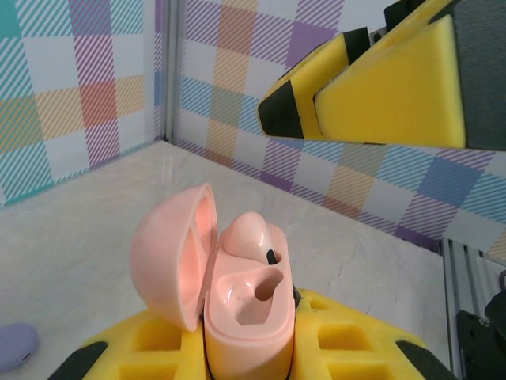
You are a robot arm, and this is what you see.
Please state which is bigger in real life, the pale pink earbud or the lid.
lid
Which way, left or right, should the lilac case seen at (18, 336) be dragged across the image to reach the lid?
right
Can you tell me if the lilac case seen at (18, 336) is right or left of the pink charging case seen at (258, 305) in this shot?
left
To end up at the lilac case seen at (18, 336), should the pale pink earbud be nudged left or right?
left
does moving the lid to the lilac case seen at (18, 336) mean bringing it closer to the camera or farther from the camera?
farther
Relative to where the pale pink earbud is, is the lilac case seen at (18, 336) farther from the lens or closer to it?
farther
